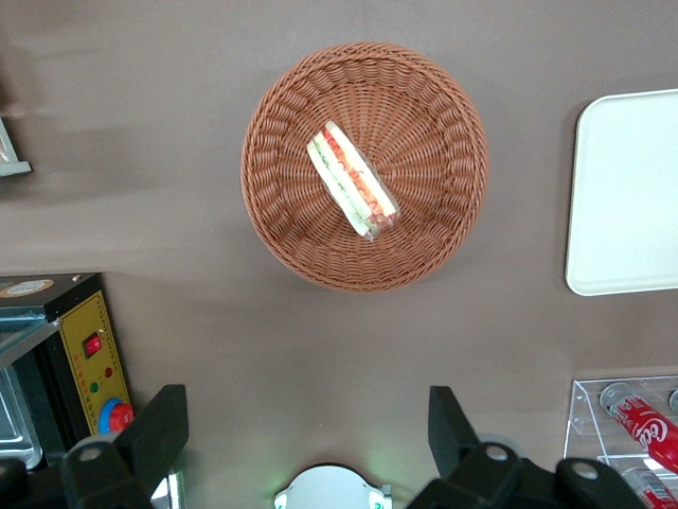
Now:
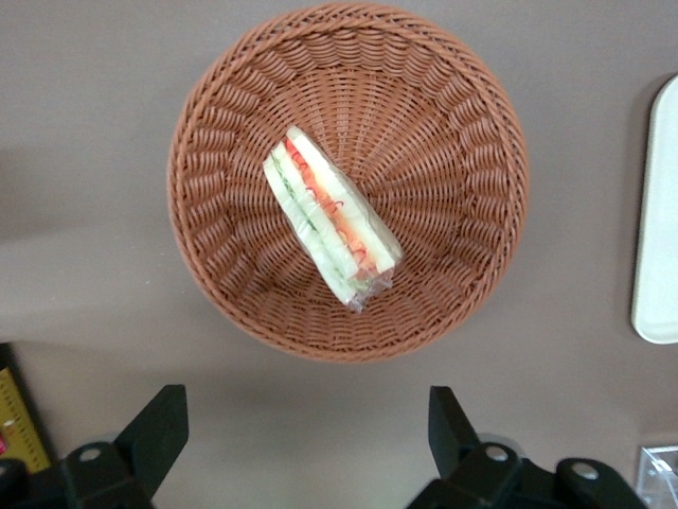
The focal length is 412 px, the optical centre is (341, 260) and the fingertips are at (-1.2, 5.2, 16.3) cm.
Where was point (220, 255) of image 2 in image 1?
[271, 209]
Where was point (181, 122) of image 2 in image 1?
[256, 113]
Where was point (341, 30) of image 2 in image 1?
[368, 59]
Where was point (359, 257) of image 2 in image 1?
[372, 206]
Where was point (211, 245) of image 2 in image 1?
[265, 201]
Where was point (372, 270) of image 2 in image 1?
[381, 215]
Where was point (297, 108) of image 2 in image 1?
[332, 109]
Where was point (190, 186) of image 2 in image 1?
[256, 157]
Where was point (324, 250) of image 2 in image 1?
[349, 202]
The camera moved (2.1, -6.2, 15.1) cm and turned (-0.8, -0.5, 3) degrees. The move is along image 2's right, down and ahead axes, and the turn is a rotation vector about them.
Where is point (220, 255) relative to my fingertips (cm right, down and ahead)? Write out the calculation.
In image 1: (271, 209)
Lens distortion: small
Corrected for the turn = (271, 209) rotated by (0.8, 0.5, -3) degrees = (272, 207)
Shift in x = 272 - 220 = 52 px
Pixels from centre = 272 - 341 = -69 px
Depth = (focal length * move right - pixels from centre * move ahead) / shift = (412 * 2.1 - (-69) * 15.1) / 52 = (865.2 - (-1041.9)) / 52 = 1907.1 / 52 = 36.7 cm
Right of the camera = (x - centre x) * depth / focal length = (220 - 341) * 36.7 / 412 = -10.8 cm
Down from the camera = (y - centre y) * depth / focal length = (255 - 260) * 36.7 / 412 = -0.4 cm
Offset = (right, down, depth) - fingertips = (-10.8, -0.4, 36.7) - (-1.2, 5.2, 16.3) = (-9.6, -5.6, 20.4) cm
Between the fingers? no
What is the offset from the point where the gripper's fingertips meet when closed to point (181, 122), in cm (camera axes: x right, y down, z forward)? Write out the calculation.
In image 1: (256, 113)
Lens distortion: small
Corrected for the turn = (256, 113) rotated by (0.8, 0.5, -3) degrees = (252, 111)
Shift in x = 252 - 181 = 71 px
Pixels from centre = 252 - 341 = -89 px
Depth = (focal length * move right - pixels from centre * move ahead) / shift = (412 * 2.1 - (-89) * 15.1) / 71 = (865.2 - (-1343.9)) / 71 = 2209.1 / 71 = 31.1 cm
Right of the camera = (x - centre x) * depth / focal length = (181 - 341) * 31.1 / 412 = -12.1 cm
Down from the camera = (y - centre y) * depth / focal length = (122 - 260) * 31.1 / 412 = -10.4 cm
Offset = (right, down, depth) - fingertips = (-12.1, -10.4, 31.1) - (-1.2, 5.2, 16.3) = (-10.9, -15.6, 14.8) cm
Between the fingers? no
